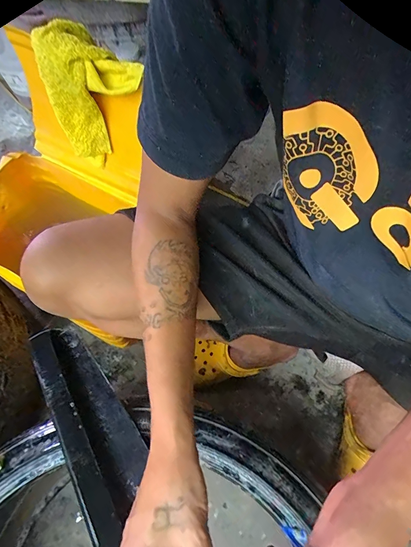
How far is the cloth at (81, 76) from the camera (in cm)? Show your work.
Opposite edges: (31, 31), (139, 87)
Physical span ≈ 21.3 cm
Apparent span = √((139 - 31)² + (87 - 31)²) = 122 px
Focal length ≈ 330 px
Distance from the camera = focal length · physical span / apparent span = 330 · 21.3 / 122 = 57.6 cm
